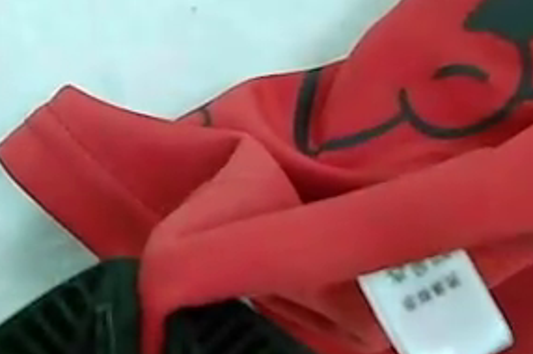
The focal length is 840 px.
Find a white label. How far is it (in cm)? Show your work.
Position in the image: (440, 319)
Endpoints: (390, 338), (483, 283)
Size in the image = sqrt((483 - 390)^2 + (338 - 283)^2) = 108 px
Real size: about 1.9 cm
Distance from the camera = focal length * real size / size in the image = 840 * 1.9 / 108 = 14.8 cm
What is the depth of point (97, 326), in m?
0.12
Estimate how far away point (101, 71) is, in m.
0.23
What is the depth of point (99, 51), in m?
0.23
